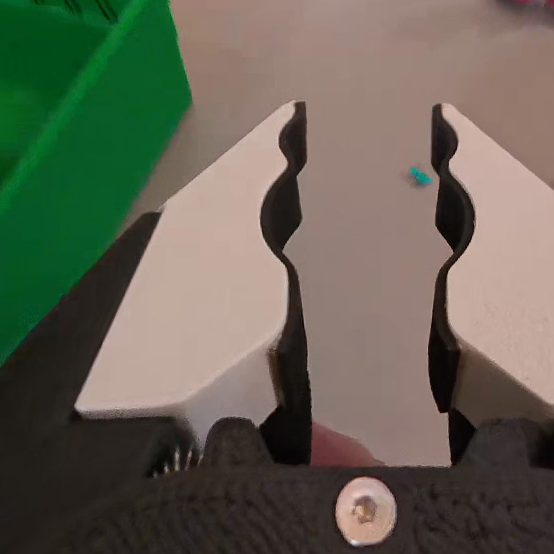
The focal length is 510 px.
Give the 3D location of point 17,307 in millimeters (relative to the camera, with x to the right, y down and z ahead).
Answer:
(-107, 8, 253)

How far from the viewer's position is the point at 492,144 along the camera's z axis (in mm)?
103

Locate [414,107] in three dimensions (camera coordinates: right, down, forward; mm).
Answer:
(89, -110, 313)

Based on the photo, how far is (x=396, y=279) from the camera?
0.283 m

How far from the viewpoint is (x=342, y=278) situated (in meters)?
0.288

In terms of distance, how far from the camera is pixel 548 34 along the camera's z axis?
31.4 centimetres

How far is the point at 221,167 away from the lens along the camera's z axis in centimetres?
10.8

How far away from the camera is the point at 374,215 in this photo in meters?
0.296

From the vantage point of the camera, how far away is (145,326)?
0.082 metres

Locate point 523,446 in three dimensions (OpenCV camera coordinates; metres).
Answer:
(0.028, 0.019, 0.061)

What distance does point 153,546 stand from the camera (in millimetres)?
58

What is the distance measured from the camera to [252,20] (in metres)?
0.353
